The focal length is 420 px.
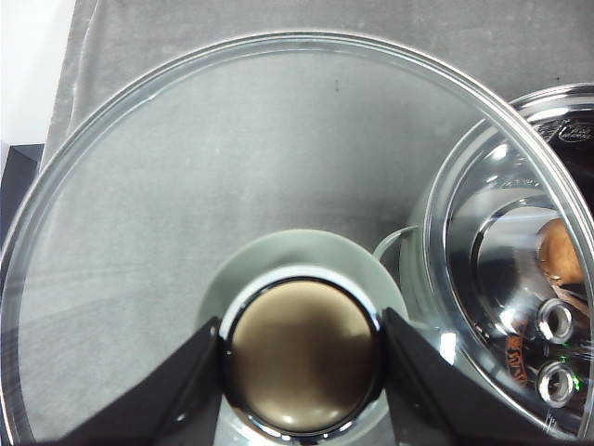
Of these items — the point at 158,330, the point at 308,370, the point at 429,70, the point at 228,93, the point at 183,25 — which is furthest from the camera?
the point at 183,25

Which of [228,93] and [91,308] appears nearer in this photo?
[91,308]

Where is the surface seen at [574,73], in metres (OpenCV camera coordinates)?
(0.287, -0.160, 0.457)

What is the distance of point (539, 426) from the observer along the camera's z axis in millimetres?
276

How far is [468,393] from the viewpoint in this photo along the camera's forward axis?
0.268 feet

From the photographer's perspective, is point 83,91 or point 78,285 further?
point 83,91

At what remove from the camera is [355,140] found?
18.53 inches

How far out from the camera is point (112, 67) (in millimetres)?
544

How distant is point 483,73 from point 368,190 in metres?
0.185

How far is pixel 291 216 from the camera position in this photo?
454 millimetres

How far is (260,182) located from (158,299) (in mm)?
166

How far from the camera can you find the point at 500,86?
0.464 meters

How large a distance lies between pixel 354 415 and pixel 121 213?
17.40 inches

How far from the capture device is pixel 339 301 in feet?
0.362

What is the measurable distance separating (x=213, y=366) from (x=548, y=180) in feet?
0.477

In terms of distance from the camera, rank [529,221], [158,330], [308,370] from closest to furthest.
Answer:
1. [308,370]
2. [529,221]
3. [158,330]

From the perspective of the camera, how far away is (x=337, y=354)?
0.108 metres

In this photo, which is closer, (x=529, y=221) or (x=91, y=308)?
(x=529, y=221)

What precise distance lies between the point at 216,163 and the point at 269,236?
0.374m

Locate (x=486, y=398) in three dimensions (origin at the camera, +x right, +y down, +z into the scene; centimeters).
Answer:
(3.3, 3.3, 8.0)

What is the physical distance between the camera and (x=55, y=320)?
45.4 centimetres

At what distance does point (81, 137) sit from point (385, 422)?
14.8 centimetres

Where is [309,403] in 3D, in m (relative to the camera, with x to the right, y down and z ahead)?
(0.000, 0.046, 0.107)
